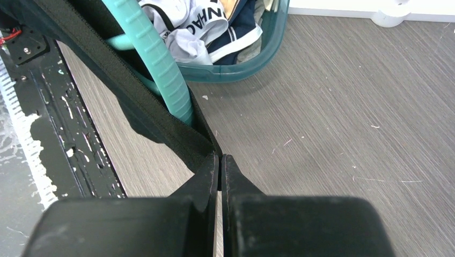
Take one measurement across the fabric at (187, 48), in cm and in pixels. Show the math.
True size: about 5.5 cm
Edges: (176, 29), (196, 63)
Size in the image = sqrt((196 - 176)^2 + (63 - 29)^2) = 39 px
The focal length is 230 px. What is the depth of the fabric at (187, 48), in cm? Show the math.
Distance from the camera = focal length * true size / size in the image = 230 * 5.5 / 39 = 32.4 cm
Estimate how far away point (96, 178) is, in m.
0.383
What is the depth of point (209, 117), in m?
0.385
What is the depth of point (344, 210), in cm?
3.3
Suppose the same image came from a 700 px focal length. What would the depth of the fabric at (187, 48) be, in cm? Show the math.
Distance from the camera = focal length * true size / size in the image = 700 * 5.5 / 39 = 98.7 cm
